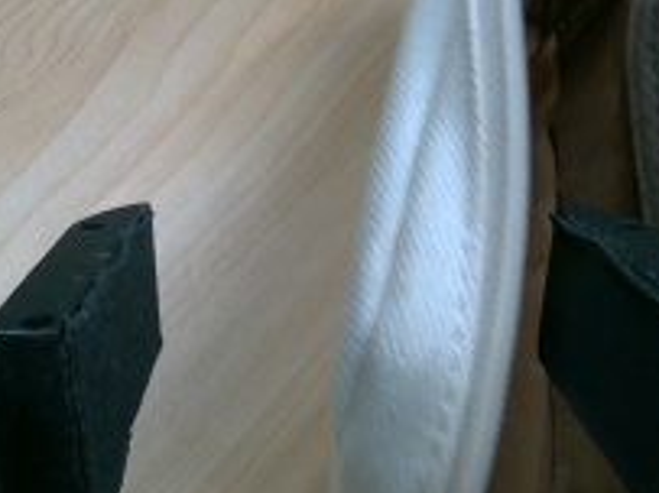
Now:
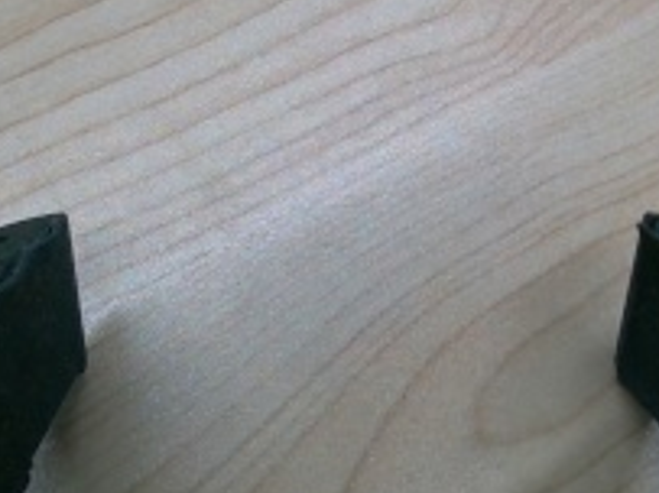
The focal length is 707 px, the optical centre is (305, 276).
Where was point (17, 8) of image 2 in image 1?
out of view
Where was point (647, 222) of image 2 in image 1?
on the gripper
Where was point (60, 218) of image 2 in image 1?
on the gripper
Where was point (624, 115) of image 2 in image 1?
out of view
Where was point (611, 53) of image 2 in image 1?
out of view
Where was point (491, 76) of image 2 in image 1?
out of view
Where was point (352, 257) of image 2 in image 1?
out of view
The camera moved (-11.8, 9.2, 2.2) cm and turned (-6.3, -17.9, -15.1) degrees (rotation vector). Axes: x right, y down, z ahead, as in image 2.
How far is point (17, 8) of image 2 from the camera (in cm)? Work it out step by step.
Same point in image 1: out of view, so can't triangulate
Depth ≈ 12.8 cm
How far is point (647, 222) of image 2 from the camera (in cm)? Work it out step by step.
Same point in image 1: it moves with the camera, so can't triangulate
Depth ≈ 8.5 cm
